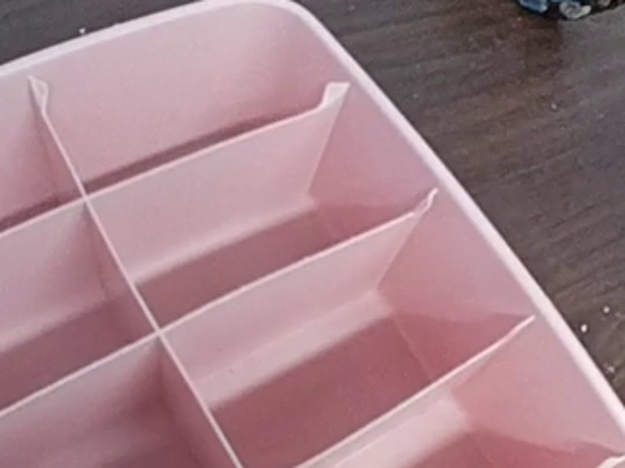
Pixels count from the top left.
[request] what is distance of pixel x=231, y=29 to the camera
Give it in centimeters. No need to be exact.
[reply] approx. 28 centimeters
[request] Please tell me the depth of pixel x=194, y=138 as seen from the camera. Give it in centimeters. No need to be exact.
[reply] approx. 33 centimeters
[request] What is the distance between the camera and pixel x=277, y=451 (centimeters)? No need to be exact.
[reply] approx. 26 centimeters
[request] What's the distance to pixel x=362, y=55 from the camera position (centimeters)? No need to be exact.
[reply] approx. 40 centimeters
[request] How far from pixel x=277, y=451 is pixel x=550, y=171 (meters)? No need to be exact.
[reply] approx. 0.23 meters
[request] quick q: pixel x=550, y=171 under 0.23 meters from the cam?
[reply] nope
